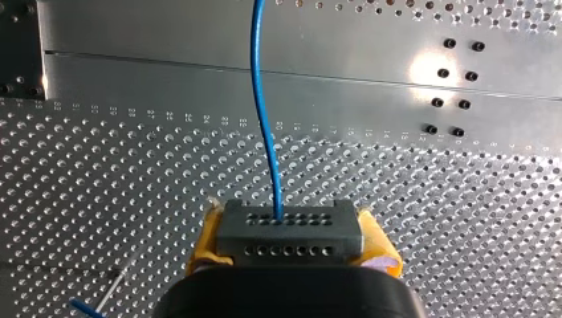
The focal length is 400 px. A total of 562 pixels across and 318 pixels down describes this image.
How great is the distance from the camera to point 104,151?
0.446 metres

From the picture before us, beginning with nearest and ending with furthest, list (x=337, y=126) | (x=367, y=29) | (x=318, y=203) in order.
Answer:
(x=367, y=29), (x=337, y=126), (x=318, y=203)

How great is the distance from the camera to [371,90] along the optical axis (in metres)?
0.427

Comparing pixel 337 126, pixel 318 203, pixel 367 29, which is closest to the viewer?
pixel 367 29

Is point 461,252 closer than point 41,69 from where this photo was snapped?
No

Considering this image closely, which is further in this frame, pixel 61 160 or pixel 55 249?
pixel 55 249

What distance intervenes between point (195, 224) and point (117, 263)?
4.43 inches

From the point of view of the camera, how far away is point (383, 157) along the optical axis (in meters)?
0.454

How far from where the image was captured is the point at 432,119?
437 millimetres

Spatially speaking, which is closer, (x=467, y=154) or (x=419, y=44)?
(x=419, y=44)

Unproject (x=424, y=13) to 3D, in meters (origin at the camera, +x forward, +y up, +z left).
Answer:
(0.403, 0.157, -0.143)

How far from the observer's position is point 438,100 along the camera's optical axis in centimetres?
42.6

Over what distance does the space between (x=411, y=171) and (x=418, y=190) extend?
2.5 centimetres

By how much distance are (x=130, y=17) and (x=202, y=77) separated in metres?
0.090

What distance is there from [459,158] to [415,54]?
128mm

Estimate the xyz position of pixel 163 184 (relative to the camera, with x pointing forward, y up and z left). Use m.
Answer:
(0.459, -0.017, 0.137)

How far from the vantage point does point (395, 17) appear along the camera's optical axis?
0.404 metres

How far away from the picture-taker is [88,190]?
462 mm

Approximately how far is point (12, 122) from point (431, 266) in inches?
20.12

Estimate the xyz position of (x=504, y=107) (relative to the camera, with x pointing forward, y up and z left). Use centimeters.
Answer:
(43.4, 6.7, -24.0)

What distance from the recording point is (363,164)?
453 mm

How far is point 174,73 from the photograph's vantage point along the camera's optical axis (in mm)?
421

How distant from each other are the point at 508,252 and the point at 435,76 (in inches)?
9.44
